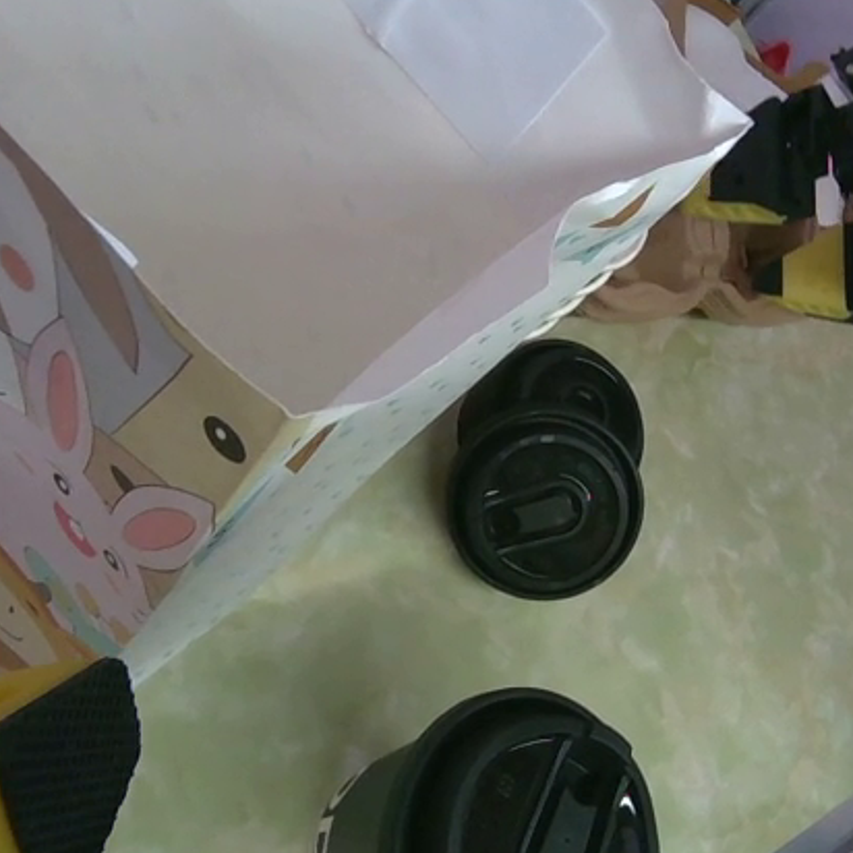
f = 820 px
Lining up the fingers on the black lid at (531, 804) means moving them 0.2 centimeters to the right and 13.3 centimeters down.
